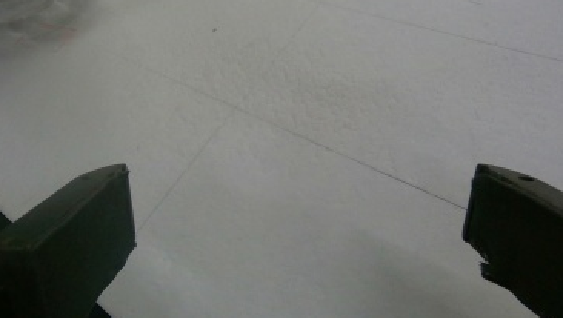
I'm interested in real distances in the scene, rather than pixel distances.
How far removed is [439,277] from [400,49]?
118 mm

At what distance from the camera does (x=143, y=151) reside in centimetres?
17.3

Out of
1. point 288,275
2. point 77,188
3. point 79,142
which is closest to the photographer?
point 77,188

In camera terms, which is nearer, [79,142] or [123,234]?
[123,234]

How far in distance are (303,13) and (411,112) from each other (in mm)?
96

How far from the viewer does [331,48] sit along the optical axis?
0.19 metres

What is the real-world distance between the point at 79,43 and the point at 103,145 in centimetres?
9.7

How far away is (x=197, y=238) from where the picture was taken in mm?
146

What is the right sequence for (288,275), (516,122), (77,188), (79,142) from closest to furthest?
(77,188), (288,275), (516,122), (79,142)

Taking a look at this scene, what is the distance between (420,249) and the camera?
0.13 metres

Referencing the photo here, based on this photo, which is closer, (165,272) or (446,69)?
(165,272)

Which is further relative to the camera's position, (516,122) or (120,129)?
(120,129)

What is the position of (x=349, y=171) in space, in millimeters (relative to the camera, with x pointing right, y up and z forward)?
(31, -6, 153)

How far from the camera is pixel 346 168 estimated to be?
154 mm

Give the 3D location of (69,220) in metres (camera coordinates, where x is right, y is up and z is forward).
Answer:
(-0.040, -0.012, 0.061)

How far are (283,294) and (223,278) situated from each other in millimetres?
25

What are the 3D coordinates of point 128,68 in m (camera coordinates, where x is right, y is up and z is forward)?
(-0.097, 0.057, 0.205)

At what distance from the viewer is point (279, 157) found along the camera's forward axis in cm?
16.1

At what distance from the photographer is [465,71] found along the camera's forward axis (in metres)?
0.17

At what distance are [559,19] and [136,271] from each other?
0.805 ft

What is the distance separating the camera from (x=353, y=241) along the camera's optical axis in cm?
13.8

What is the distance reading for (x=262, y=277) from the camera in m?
0.14

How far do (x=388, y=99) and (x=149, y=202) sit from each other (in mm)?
128
